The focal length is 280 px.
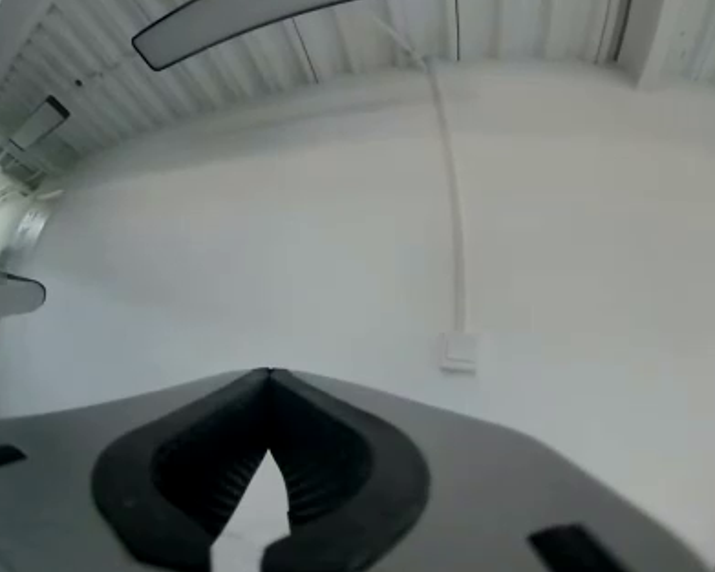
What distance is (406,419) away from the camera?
0.269 feet

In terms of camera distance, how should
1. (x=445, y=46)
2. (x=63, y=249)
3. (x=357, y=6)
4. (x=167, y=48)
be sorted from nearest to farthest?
(x=167, y=48) < (x=357, y=6) < (x=445, y=46) < (x=63, y=249)

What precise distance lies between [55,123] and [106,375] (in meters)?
1.823

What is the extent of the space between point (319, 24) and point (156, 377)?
5.337 ft

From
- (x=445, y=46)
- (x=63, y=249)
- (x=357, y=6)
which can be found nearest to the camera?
(x=357, y=6)

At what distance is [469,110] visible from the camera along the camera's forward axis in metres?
0.964

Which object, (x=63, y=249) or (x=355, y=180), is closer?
(x=355, y=180)

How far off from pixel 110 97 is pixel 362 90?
5.860 ft

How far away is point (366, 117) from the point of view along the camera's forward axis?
1041mm

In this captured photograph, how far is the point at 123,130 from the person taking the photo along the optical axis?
4.730ft

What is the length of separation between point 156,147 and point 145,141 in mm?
238

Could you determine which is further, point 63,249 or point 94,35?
point 63,249

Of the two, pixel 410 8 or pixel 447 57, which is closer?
pixel 410 8

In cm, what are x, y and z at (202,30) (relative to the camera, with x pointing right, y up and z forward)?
(-50.5, 92.7, 62.6)

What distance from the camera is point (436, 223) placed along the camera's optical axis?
2.733 feet

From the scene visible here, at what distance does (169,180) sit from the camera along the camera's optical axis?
1.165 m

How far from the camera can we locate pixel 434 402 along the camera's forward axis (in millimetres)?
676

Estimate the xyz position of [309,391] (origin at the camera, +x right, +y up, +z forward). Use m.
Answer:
(-0.015, -0.037, 0.094)

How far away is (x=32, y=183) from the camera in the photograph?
71.10 inches

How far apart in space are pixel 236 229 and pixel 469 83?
3.808ft

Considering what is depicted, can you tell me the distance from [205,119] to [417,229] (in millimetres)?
1440

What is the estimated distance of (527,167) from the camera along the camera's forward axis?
0.842 metres

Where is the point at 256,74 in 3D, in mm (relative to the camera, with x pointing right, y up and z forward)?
(-484, 1143, 1149)
